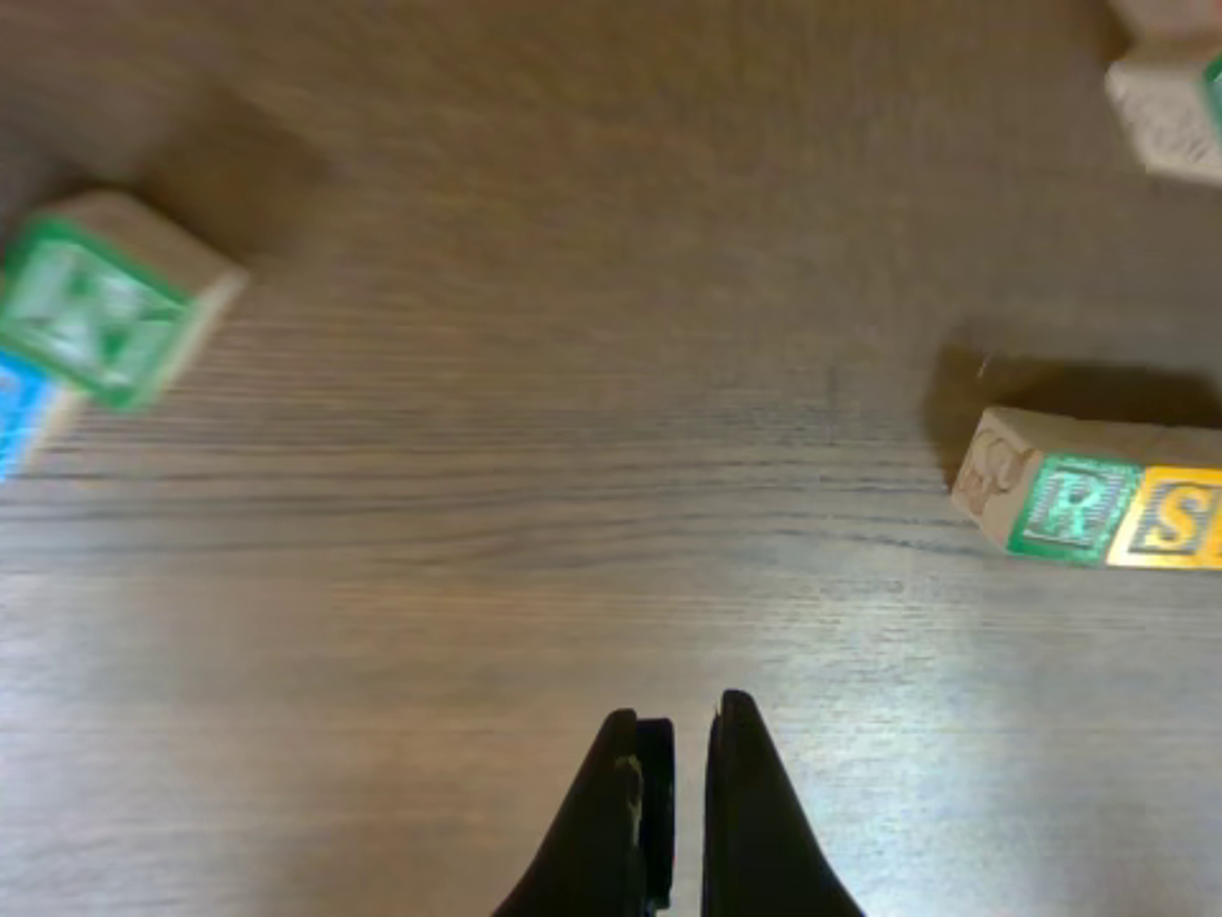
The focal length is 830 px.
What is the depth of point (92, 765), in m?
0.242
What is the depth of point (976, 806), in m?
0.307
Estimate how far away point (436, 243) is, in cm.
19.3
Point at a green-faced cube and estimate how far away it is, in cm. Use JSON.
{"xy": [123, 289], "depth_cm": 15.9}
